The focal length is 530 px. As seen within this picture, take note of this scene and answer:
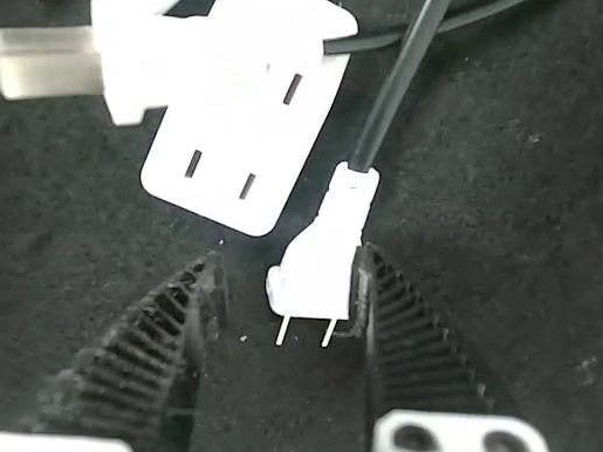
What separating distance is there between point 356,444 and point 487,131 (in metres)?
0.094

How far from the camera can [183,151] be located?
103 millimetres

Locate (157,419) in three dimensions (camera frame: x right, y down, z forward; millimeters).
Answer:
(-22, 30, 83)

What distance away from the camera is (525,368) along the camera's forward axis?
0.153 meters

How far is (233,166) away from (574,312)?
0.338 feet

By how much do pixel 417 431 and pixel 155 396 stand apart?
4.1 cm

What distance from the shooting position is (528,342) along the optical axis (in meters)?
0.151

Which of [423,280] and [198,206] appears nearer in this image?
[198,206]

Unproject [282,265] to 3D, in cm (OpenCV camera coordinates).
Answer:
(-0.5, 1.0, 13.0)

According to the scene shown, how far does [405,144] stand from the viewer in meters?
0.128

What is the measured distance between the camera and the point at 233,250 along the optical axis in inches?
5.22

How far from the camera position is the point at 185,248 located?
0.430 feet

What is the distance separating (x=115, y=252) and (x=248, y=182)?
4.5 cm

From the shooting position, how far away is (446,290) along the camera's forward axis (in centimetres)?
14.3

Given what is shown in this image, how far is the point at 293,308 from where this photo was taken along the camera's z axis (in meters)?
0.126

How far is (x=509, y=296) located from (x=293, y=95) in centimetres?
8.3

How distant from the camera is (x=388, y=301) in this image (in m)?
0.108

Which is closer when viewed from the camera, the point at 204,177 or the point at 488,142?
the point at 204,177

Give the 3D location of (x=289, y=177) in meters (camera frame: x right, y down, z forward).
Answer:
(-0.002, -0.010, 0.108)

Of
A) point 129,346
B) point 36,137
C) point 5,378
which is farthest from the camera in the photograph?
point 5,378

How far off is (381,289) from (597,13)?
80 millimetres

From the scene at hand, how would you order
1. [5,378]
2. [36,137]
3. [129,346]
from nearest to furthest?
[129,346], [36,137], [5,378]

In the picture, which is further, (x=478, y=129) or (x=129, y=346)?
(x=478, y=129)
